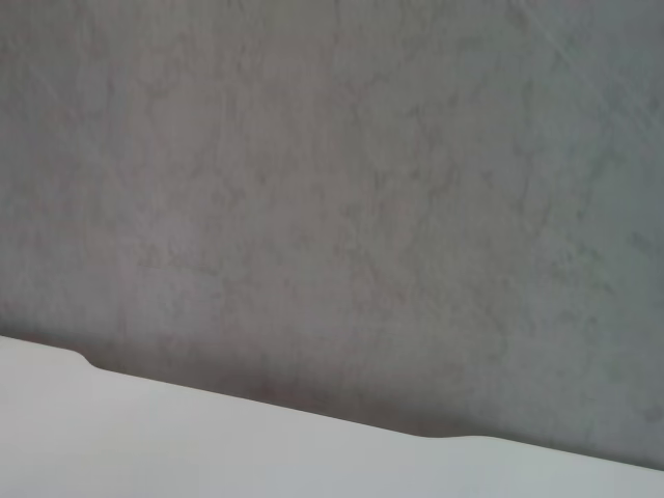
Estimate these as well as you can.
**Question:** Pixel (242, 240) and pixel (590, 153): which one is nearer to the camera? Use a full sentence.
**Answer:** Between pixel (590, 153) and pixel (242, 240), the nearer to the camera turns out to be pixel (590, 153).

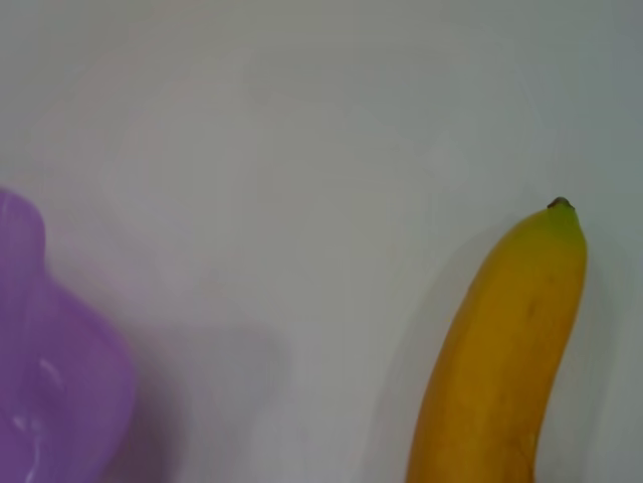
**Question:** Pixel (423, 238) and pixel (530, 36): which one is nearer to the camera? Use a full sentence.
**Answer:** Between pixel (530, 36) and pixel (423, 238), the nearer to the camera turns out to be pixel (423, 238).

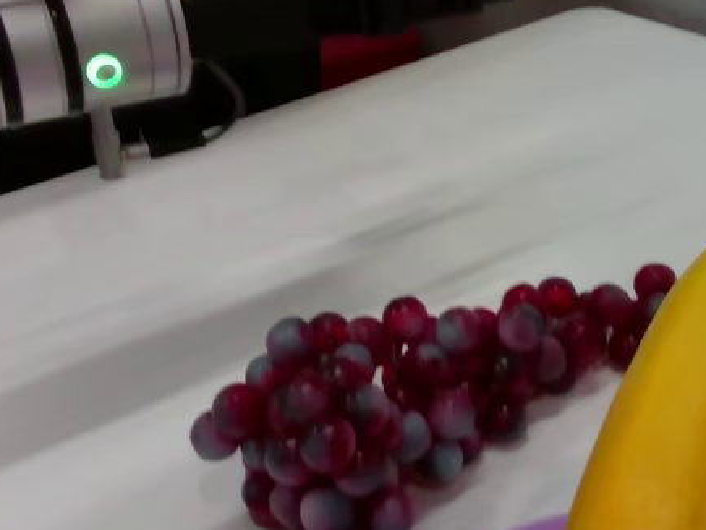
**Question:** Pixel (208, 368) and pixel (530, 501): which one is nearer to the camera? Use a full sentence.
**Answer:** Between pixel (530, 501) and pixel (208, 368), the nearer to the camera turns out to be pixel (530, 501).

